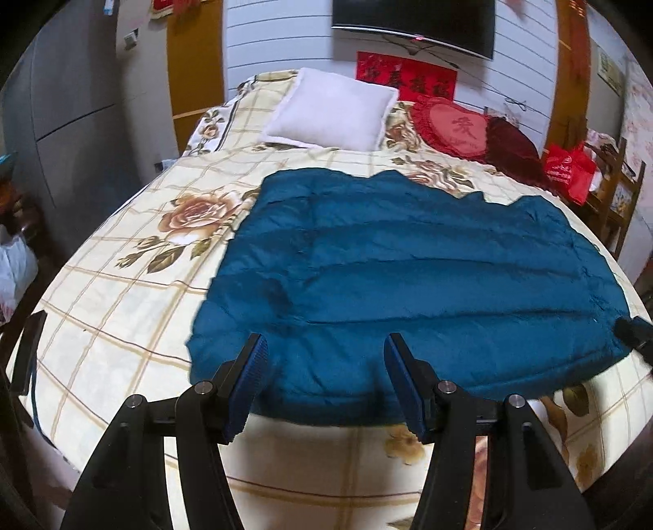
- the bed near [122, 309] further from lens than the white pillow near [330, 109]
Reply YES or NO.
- NO
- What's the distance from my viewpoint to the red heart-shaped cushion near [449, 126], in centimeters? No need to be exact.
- 89 centimeters
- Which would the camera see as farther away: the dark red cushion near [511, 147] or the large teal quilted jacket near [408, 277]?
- the dark red cushion
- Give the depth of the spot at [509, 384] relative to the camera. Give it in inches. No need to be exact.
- 6 inches
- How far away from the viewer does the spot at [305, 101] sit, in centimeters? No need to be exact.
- 70 centimeters
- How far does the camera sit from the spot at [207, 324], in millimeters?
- 155 millimeters
